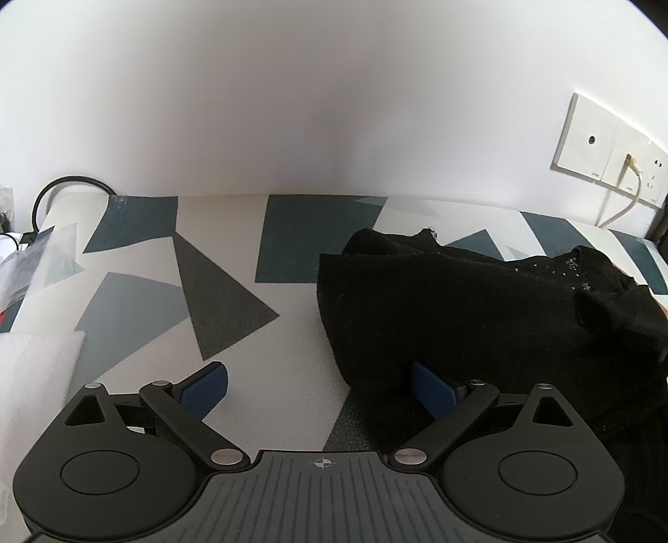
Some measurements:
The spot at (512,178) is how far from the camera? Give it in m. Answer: approx. 0.270 m
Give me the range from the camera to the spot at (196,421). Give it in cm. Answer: approx. 7.5 cm
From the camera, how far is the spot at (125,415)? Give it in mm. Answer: approx. 82 mm
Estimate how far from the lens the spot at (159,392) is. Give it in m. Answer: approx. 0.089 m
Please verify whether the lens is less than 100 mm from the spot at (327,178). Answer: no
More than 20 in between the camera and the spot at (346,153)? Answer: no
